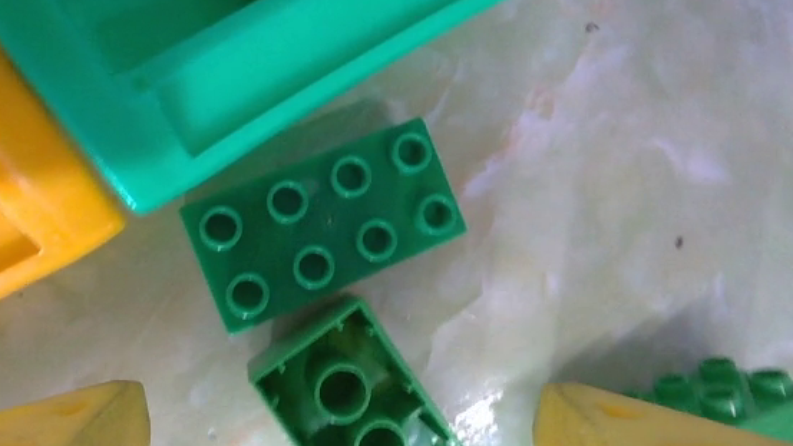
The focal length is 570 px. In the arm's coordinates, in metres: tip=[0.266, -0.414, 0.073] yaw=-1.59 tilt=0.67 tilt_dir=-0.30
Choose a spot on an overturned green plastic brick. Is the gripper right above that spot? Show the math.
Overturned green plastic brick: pixel (377, 443)
Where the gripper would land: (308, 346)
Error right in the picture ≈ 0.017 m
Error up in the picture ≈ -0.023 m
Picture right, in the arm's axes = (cos(yaw), sin(yaw)) = (cos(-1.59), sin(-1.59)) = (-0.019, -1.000)
Picture up, in the arm's axes = (-sin(yaw), cos(yaw)) = (1.000, -0.019)
Move = error right * picture right + error up * picture up = 0.017 * (-0.019, -1.000) + (-0.023) * (1.000, -0.019) = (-0.023, -0.017) m
Target = tip + move = (0.266, -0.414) + (-0.023, -0.017) = (0.243, -0.431) m
Length of the move = sqrt((-0.023)^2 + (-0.017)^2) = 0.029 m
Lined up (within 0.02 m)? 0.029 >= 0.02, so no
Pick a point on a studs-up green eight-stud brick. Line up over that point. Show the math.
Studs-up green eight-stud brick: pixel (323, 221)
Where the gripper would land: (308, 346)
Error right in the picture ≈ 0.002 m
Error up in the picture ≈ 0.029 m
Picture right, in the arm's axes = (cos(yaw), sin(yaw)) = (cos(-1.59), sin(-1.59)) = (-0.019, -1.000)
Picture up, in the arm's axes = (-sin(yaw), cos(yaw)) = (1.000, -0.019)
Move = error right * picture right + error up * picture up = 0.002 * (-0.019, -1.000) + 0.029 * (1.000, -0.019) = (0.029, -0.003) m
Target = tip + move = (0.266, -0.414) + (0.029, -0.003) = (0.295, -0.417) m
Length of the move = sqrt(0.029^2 + (-0.003)^2) = 0.029 m
Already lined up (within 0.02 m)? 0.029 >= 0.02, so no
